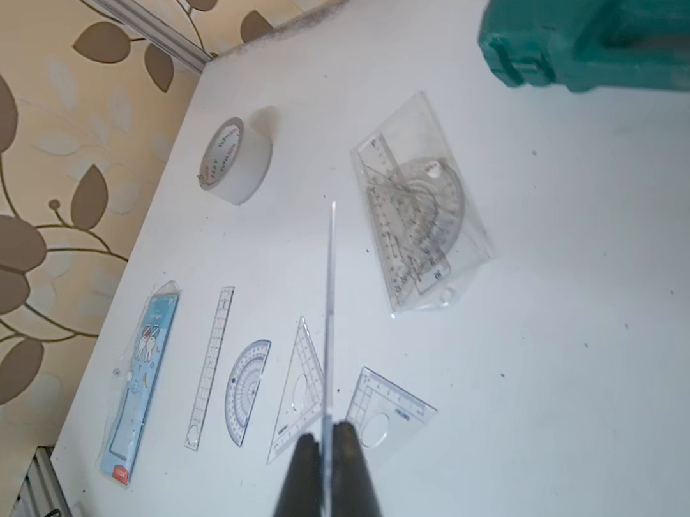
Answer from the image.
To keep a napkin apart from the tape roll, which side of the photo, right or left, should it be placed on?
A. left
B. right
B
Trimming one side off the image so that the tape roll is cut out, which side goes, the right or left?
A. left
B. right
A
